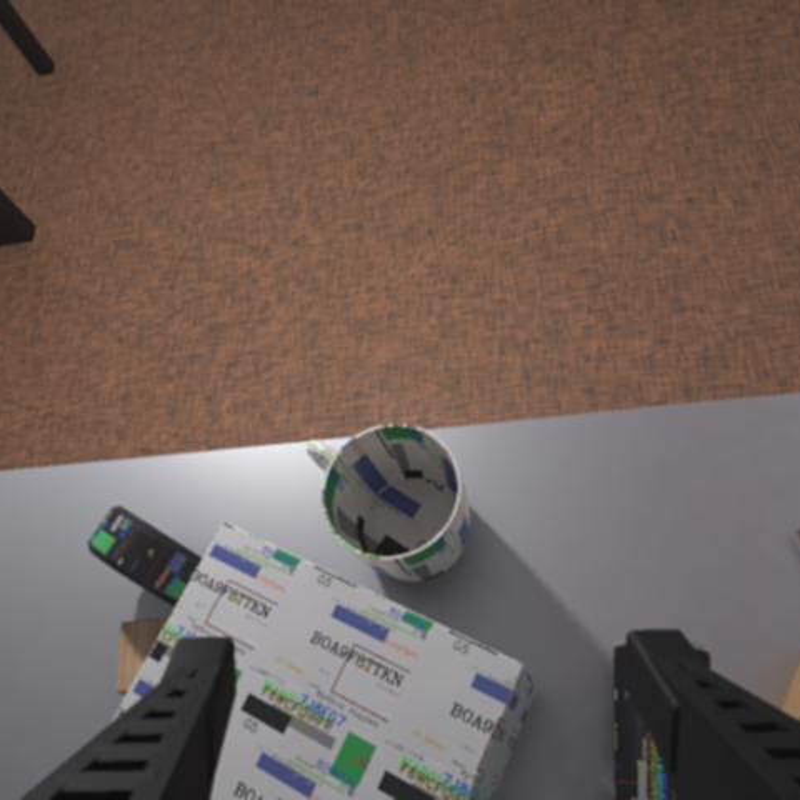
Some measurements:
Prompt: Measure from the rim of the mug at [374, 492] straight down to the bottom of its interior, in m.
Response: 0.08

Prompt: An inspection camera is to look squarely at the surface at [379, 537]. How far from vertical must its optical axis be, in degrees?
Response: 0

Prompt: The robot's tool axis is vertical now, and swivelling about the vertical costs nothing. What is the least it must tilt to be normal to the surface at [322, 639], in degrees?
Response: 0

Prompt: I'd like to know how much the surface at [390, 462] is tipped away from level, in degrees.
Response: 85

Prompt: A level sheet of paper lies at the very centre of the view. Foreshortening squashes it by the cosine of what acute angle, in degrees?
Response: 28

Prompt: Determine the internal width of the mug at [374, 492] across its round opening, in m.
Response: 0.08

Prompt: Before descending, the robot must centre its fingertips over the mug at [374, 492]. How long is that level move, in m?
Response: 0.17

